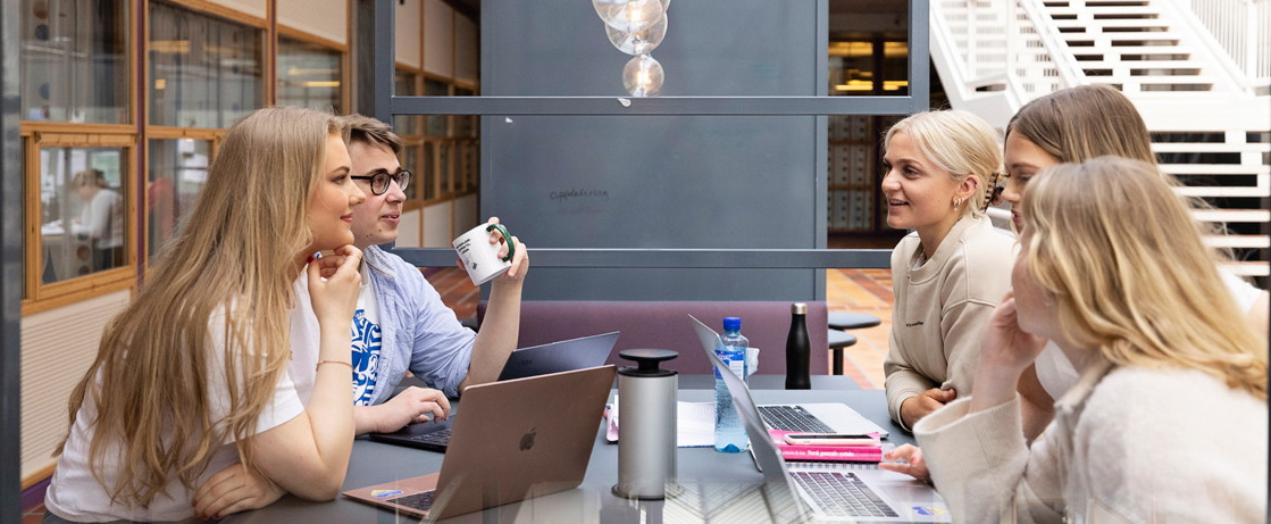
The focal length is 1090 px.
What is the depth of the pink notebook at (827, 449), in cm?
164.2
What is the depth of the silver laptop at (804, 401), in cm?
194.2
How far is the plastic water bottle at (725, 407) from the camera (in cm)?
173.4
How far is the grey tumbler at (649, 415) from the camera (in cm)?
140.7
